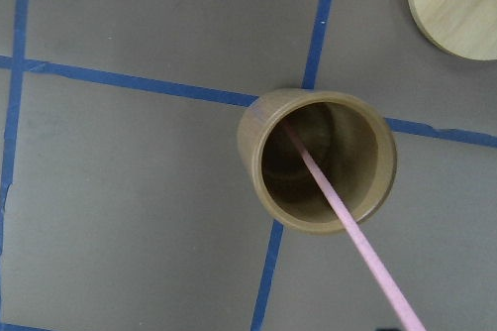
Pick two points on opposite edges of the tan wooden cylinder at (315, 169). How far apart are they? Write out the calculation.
Physical size: about 8.1 cm
Opposite edges: (311, 233), (321, 92)
Apparent size = sqrt((321 - 311)^2 + (233 - 92)^2) = 141 px
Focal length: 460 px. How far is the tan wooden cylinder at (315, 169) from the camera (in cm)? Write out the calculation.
Distance from the camera = focal length * physical size / apparent size = 460 * 8.1 / 141 = 26.4 cm
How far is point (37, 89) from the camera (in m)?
0.379
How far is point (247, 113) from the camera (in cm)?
36.0
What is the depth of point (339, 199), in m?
0.272
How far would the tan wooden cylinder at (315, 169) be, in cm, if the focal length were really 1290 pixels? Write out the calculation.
Distance from the camera = focal length * physical size / apparent size = 1290 * 8.1 / 141 = 74.1 cm
